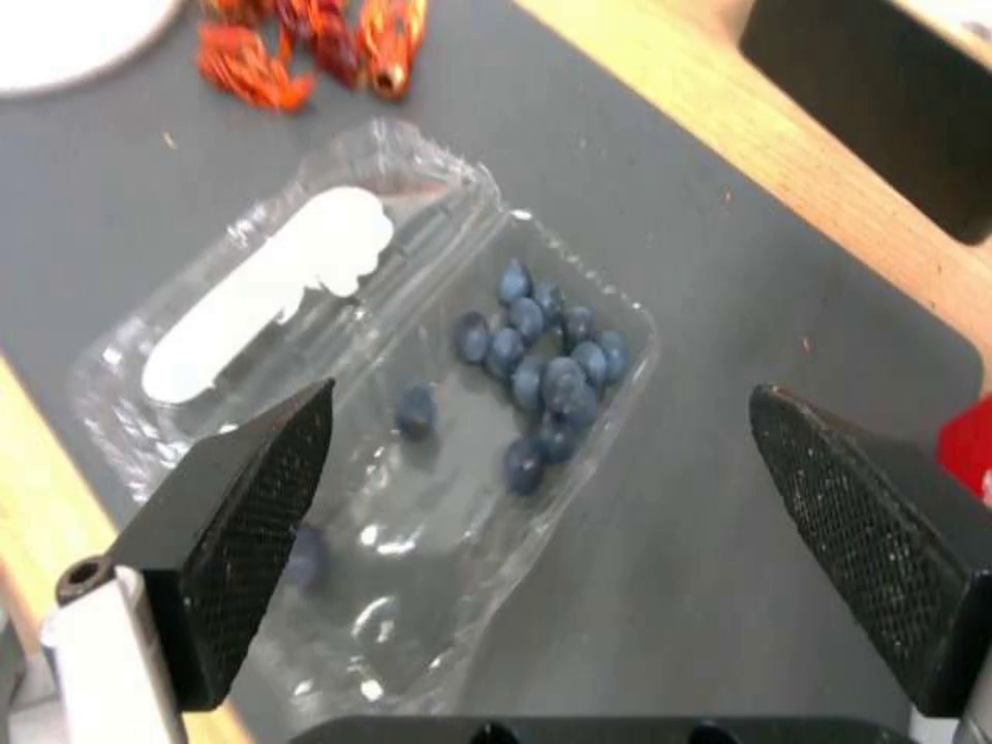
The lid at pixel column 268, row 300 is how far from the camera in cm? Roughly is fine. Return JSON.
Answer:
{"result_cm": 23}
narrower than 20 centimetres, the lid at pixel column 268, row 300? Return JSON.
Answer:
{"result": true}
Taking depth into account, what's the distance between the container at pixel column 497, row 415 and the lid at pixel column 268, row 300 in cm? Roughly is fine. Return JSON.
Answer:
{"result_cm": 12}
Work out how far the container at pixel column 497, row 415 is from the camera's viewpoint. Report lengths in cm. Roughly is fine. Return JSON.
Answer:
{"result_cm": 25}
